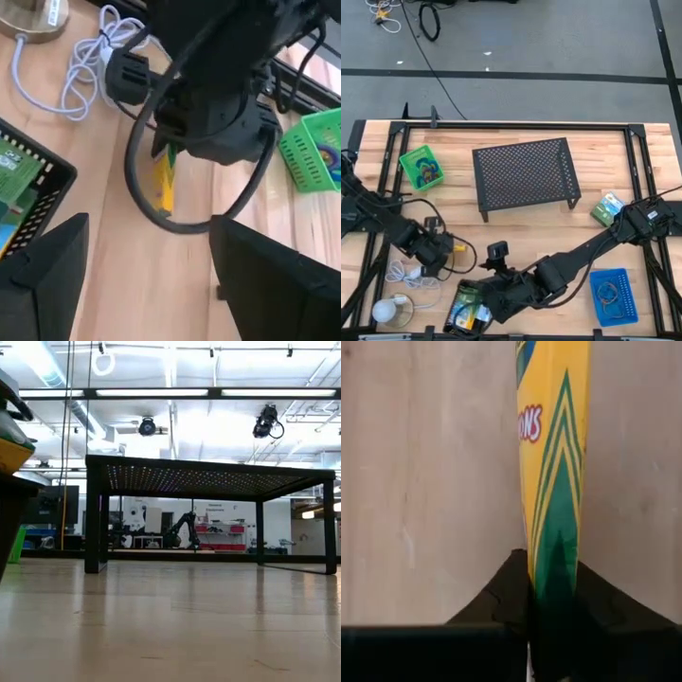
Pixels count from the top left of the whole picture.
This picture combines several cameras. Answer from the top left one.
How much lateral travel brings the tool tip in line with the black tray at <31, 204>?
left by 8.8 cm
Along the line the hand is pointing, how far ahead of the fingertips does the black tray at <31, 204> lie?
approx. 12.8 cm
